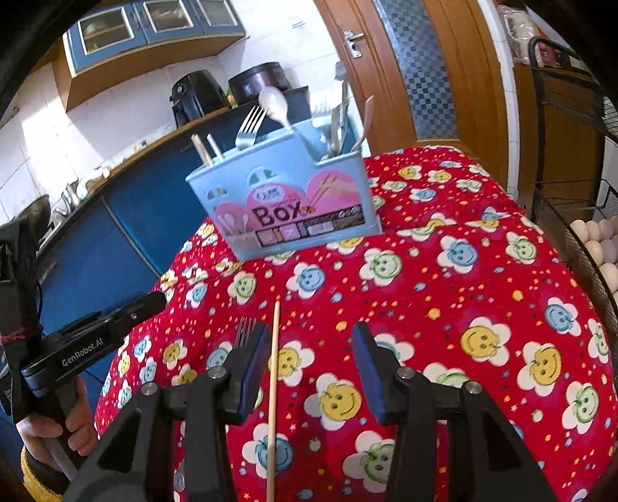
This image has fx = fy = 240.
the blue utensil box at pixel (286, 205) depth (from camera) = 0.23 m
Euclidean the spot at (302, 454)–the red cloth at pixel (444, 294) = 0.16 m
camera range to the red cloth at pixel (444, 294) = 0.17 m
